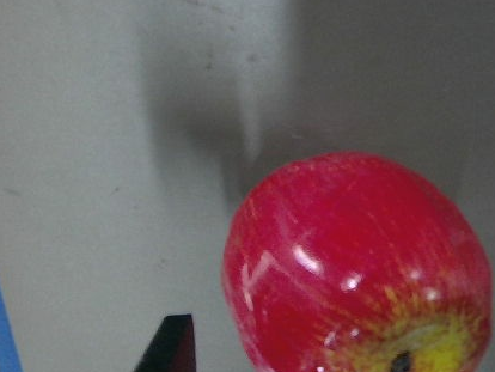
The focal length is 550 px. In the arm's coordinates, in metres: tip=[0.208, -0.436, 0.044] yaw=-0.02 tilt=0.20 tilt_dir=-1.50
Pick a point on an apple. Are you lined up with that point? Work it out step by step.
Apple: at (356, 272)
Spot straight below the gripper: (366, 320)
Error right in the image: about -0.003 m
Error up in the image: about 0.024 m
Image right, in the arm's axes = (cos(yaw), sin(yaw)) = (cos(-0.02), sin(-0.02)) = (1.000, -0.020)
Image up, in the arm's axes = (-sin(yaw), cos(yaw)) = (0.020, 1.000)
Move = error right * image right + error up * image up = -0.003 * (1.000, -0.020) + 0.024 * (0.020, 1.000) = (-0.003, 0.024) m
Goal = tip + move = (0.208, -0.436) + (-0.003, 0.024) = (0.205, -0.412) m
Distance to move = sqrt((-0.003)^2 + 0.024^2) = 0.024 m
Lined up (within 0.02 m)? 0.024 >= 0.02, so no
